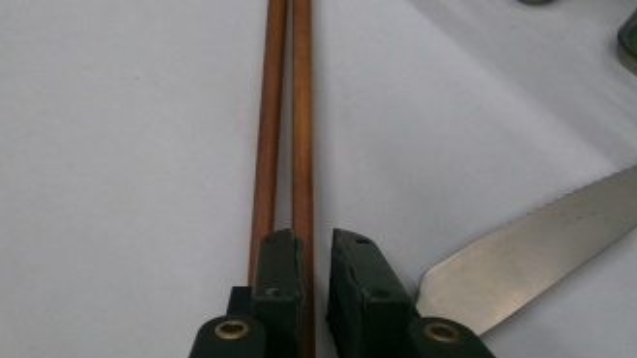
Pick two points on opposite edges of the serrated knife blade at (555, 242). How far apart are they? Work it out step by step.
Real span: about 1.9 cm
Edges: (534, 209), (574, 270)
Span in pixels = sqrt((574 - 534)^2 + (270 - 209)^2) = 73 px
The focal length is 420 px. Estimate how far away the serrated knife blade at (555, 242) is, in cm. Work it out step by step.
Depth = focal length * real span / span in pixels = 420 * 1.9 / 73 = 10.9 cm
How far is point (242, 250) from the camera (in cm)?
12.5
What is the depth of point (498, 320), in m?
0.107
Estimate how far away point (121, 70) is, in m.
0.159
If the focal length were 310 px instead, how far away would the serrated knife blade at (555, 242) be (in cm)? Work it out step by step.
Depth = focal length * real span / span in pixels = 310 * 1.9 / 73 = 8.1 cm
